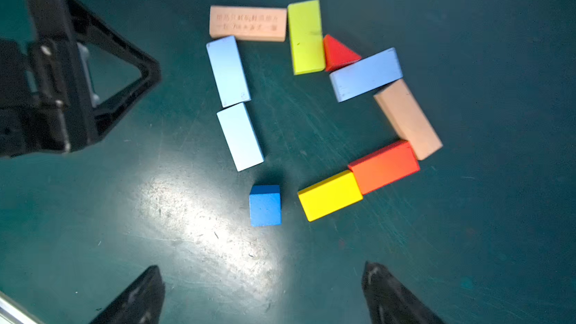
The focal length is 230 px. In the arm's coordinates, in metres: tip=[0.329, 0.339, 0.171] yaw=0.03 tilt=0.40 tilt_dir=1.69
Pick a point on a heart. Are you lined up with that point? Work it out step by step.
Heart: at (383, 167)
Spot straight below the gripper: (269, 206)
Gap right in the image: about 0.111 m
Gap up in the image: about 0.034 m
Image right, in the arm's axes = (cos(yaw), sin(yaw)) = (cos(0.03), sin(0.03)) = (1.000, 0.030)
Image up, in the arm's axes = (-sin(yaw), cos(yaw)) = (-0.030, 1.000)
Move = gap right * image right + gap up * image up = 0.111 * (1.000, 0.030) + 0.034 * (-0.030, 1.000) = (0.110, 0.037) m
New position = tip + move = (0.329, 0.339) + (0.110, 0.037) = (0.439, 0.376) m
Distance to move = sqrt(0.110^2 + 0.037^2) = 0.116 m
Lined up (within 0.02 m)? 0.116 >= 0.02, so no
